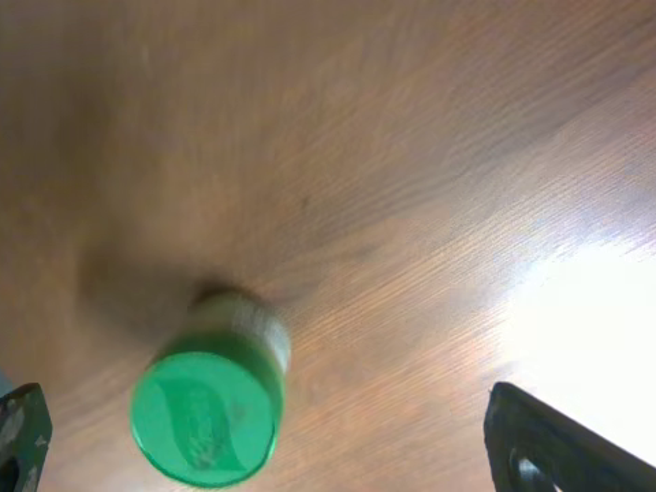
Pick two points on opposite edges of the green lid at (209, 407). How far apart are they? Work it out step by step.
Physical size ≈ 6.4 cm
Endpoints: (135, 391), (280, 423)
Apparent size = sqrt((280 - 135)^2 + (423 - 391)^2) = 148 px
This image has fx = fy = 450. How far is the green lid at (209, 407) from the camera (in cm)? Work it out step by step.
Depth = focal length * physical size / apparent size = 450 * 6.4 / 148 = 19.5 cm
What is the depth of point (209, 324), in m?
0.23
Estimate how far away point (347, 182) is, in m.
0.25
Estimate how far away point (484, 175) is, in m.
0.24
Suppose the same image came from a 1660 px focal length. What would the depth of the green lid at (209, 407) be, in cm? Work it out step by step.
Depth = focal length * physical size / apparent size = 1660 * 6.4 / 148 = 71.8 cm
